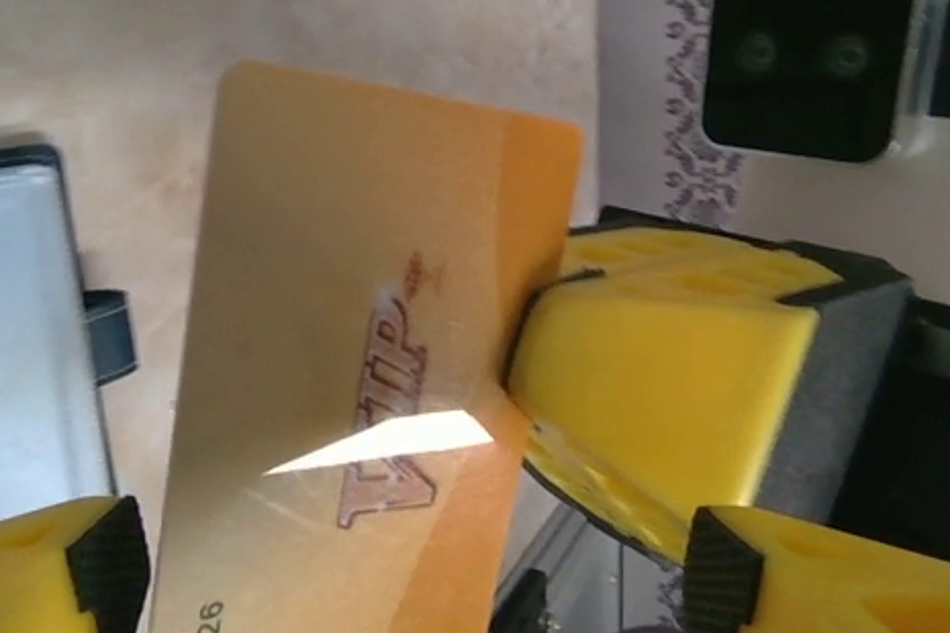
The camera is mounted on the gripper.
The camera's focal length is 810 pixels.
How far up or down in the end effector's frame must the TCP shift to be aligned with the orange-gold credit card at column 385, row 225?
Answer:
4 cm up.
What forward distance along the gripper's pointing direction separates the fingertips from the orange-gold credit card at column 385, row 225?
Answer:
About 1 cm.
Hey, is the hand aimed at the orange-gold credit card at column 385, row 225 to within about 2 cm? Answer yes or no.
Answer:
No.
